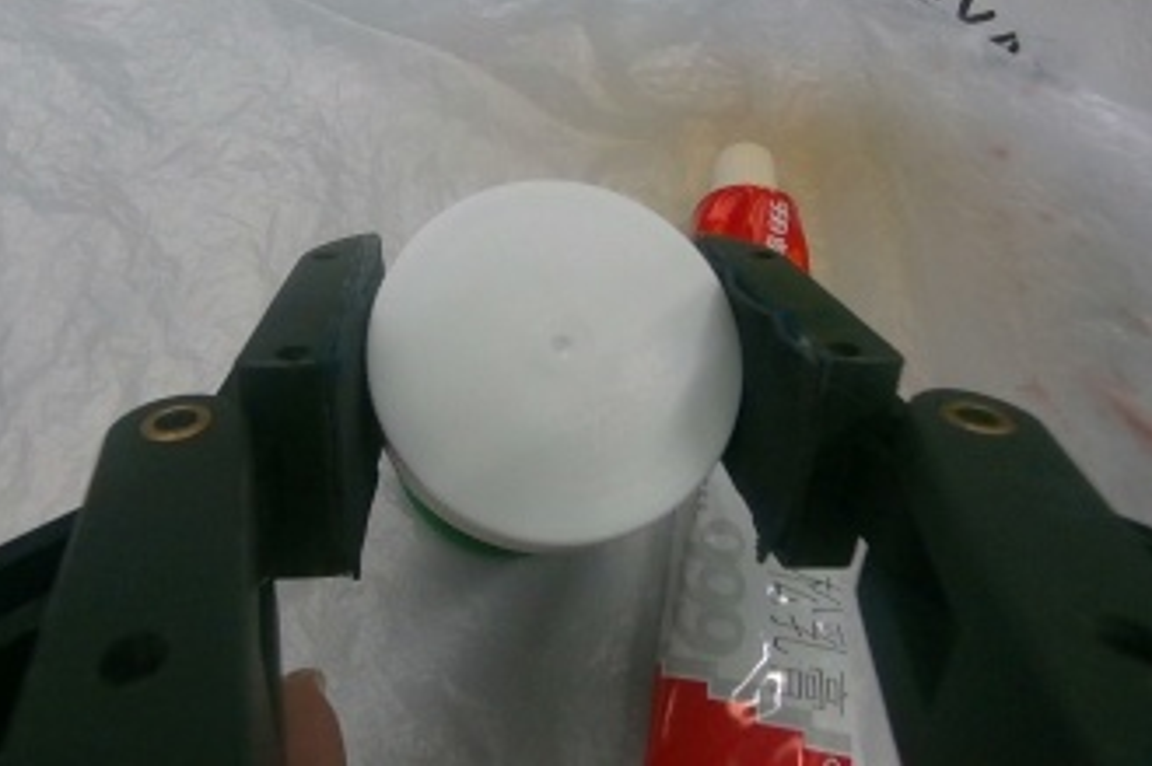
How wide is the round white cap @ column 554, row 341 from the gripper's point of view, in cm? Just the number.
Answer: 3.8
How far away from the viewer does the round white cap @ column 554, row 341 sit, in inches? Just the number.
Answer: 3.0
